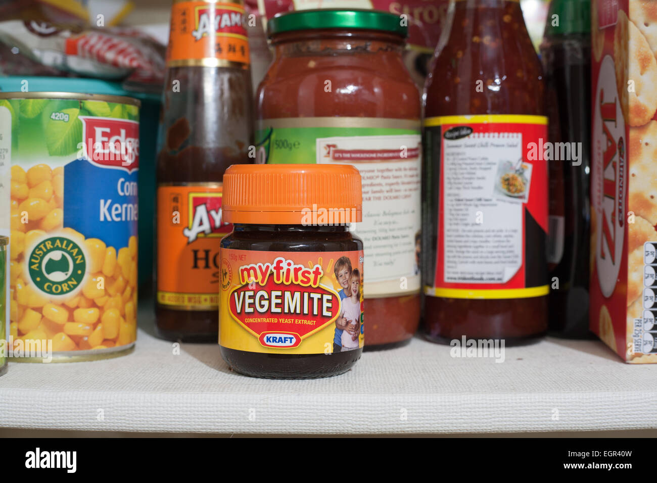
**Distance of the orange plastic lid at (292, 194) from the lens in cm?**
The image puts the orange plastic lid at (292, 194) at a depth of 41.5 centimetres.

**Check whether the distance from the camera to the recipe label on bottle at (489, 205) is below 80 centimetres.**
yes

**Between point (435, 95) and point (345, 197), which is nearer the lens?**
Looking at point (345, 197) and point (435, 95), the camera sits closer to point (345, 197).

